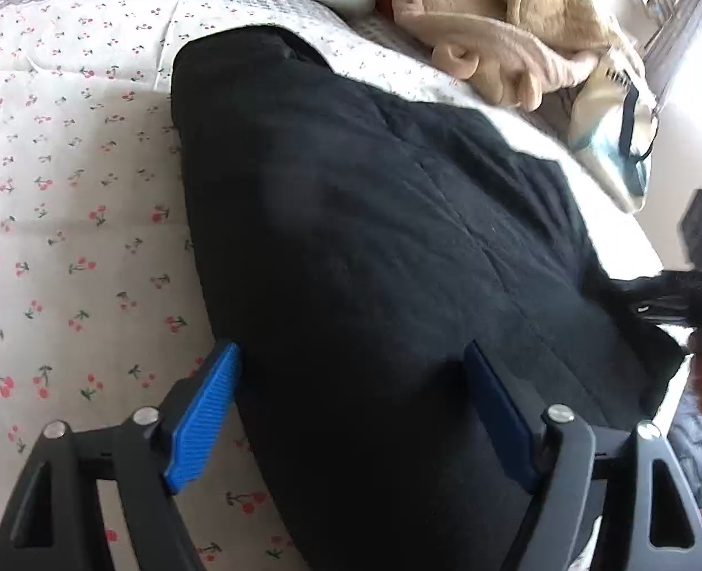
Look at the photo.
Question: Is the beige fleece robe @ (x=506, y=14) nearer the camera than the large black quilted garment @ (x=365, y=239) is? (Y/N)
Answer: N

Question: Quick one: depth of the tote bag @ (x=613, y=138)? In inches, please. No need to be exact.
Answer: Roughly 22 inches.

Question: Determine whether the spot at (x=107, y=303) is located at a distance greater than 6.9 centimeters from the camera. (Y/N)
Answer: Y

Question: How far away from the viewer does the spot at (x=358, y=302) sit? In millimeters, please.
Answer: Approximately 120 millimeters.

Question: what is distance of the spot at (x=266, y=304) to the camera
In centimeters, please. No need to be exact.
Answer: It's 12 centimeters away.

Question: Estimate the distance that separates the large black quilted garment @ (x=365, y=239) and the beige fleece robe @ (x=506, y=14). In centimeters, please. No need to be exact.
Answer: Somewhere around 76 centimeters.

